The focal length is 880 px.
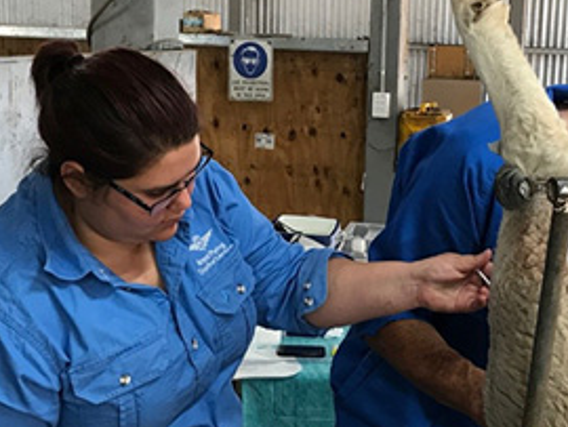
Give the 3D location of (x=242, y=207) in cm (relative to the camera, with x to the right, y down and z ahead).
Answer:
(-9, -2, 200)

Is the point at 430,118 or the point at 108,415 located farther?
the point at 430,118

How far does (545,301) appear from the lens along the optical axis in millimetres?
921

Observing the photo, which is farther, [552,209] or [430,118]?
[430,118]

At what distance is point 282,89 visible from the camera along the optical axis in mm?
6356

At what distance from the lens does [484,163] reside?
5.86 feet

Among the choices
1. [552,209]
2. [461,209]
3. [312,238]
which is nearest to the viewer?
[552,209]

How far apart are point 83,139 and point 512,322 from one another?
2.65 feet

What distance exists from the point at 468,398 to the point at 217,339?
0.51m

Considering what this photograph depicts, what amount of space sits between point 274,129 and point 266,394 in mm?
3338

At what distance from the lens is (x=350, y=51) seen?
5.98 metres

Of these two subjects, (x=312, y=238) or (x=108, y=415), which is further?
(x=312, y=238)

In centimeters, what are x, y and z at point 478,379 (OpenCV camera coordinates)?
(39, 33, 174)

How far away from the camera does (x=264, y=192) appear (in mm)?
6740

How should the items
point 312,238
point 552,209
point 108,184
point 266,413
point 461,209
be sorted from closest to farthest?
point 552,209
point 108,184
point 461,209
point 266,413
point 312,238

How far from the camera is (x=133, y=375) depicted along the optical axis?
1581 mm

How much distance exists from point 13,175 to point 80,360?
79 centimetres

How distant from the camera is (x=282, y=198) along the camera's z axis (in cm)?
667

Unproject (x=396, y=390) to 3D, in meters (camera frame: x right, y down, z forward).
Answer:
(0.26, 0.40, 1.99)

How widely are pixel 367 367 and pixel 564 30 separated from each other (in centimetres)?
992

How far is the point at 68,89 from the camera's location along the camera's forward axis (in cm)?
156

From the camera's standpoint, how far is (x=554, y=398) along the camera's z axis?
1.05m

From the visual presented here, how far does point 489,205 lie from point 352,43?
4.23 metres
